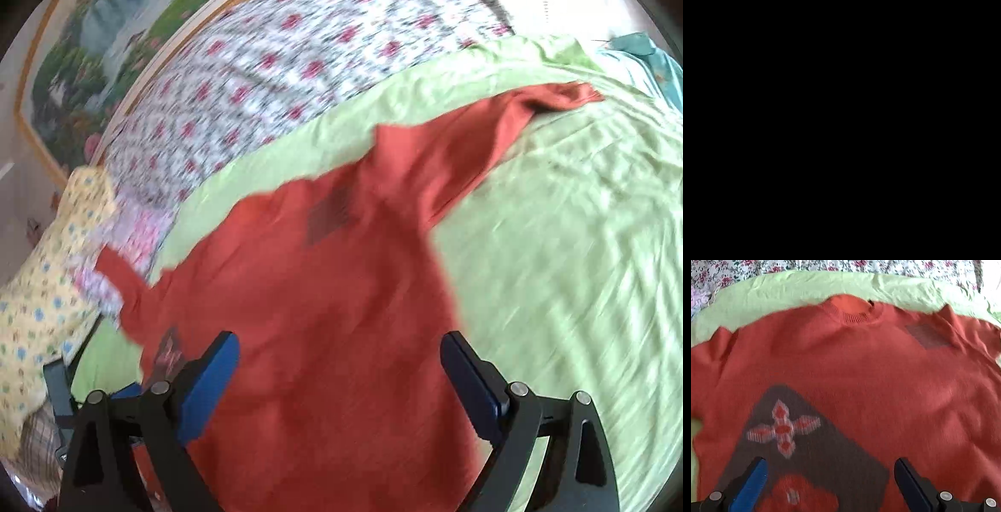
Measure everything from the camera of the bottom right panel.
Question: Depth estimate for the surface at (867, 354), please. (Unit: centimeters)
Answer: 27.5 cm

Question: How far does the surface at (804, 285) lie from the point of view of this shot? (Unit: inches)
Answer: 18.1 in

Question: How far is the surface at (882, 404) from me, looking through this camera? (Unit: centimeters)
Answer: 21.4 cm

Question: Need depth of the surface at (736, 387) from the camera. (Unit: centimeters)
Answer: 20.2 cm

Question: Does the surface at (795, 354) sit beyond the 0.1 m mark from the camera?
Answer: yes

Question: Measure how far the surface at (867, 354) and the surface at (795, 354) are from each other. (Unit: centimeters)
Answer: 11.1 cm

